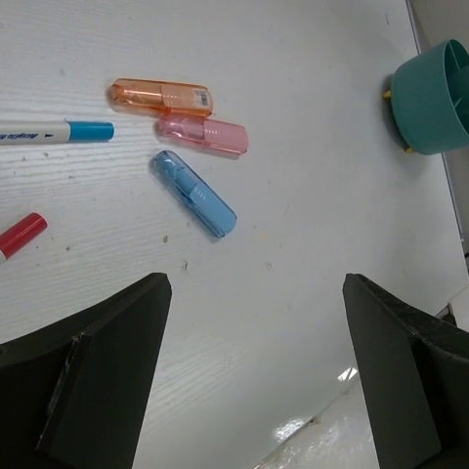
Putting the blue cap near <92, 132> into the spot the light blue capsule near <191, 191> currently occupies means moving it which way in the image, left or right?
right

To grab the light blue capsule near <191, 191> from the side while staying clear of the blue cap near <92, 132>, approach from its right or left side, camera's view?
right

